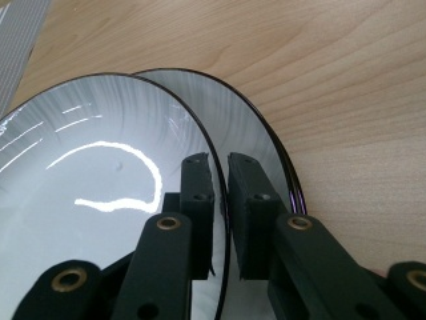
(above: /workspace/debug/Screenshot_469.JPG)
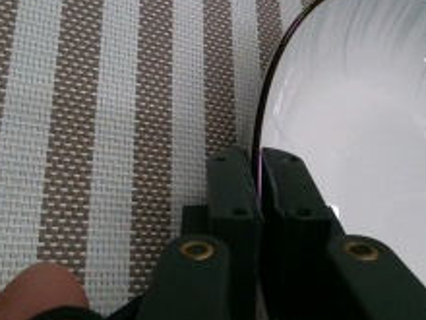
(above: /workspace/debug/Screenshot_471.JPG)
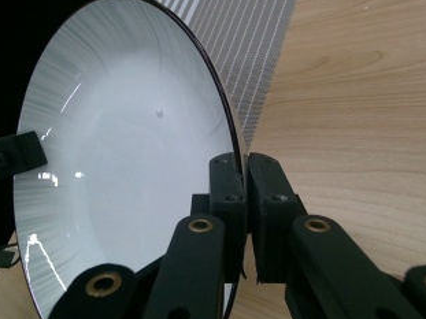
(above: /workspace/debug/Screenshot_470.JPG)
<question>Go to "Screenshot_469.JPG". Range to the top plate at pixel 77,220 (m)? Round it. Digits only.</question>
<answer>0.16</answer>
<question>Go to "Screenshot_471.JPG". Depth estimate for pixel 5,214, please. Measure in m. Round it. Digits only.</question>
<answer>0.10</answer>
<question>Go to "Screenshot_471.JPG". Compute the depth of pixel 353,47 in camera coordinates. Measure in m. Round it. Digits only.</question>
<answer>0.16</answer>
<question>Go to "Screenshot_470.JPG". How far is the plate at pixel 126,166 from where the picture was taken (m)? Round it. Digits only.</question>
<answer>0.17</answer>
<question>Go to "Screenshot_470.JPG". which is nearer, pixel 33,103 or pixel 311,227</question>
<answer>pixel 311,227</answer>
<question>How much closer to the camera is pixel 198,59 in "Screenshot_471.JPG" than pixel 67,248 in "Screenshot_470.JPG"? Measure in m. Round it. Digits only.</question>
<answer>0.04</answer>
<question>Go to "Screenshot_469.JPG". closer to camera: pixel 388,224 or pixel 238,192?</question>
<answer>pixel 238,192</answer>
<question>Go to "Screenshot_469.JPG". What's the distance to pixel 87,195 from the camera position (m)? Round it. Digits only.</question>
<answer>0.16</answer>
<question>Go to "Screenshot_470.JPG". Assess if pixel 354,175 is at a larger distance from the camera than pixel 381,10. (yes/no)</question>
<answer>no</answer>
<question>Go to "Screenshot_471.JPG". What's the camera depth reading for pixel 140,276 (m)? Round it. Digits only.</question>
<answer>0.11</answer>
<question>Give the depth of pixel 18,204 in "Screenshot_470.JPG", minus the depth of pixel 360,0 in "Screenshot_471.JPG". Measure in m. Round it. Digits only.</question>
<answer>0.04</answer>
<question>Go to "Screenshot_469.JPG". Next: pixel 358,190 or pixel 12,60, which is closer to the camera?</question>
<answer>pixel 358,190</answer>
